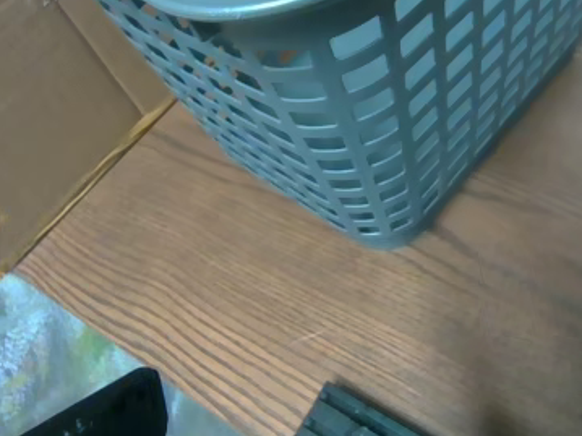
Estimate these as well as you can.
- the spot at 169,355 depth (from camera): 45.8 centimetres
- the spot at 240,428 depth (from camera): 40.2 centimetres
- the spot at 265,104 depth (from camera): 28.2 centimetres
- the spot at 326,31 depth (from camera): 21.3 centimetres
- the spot at 360,357 depth (from camera): 39.8 centimetres
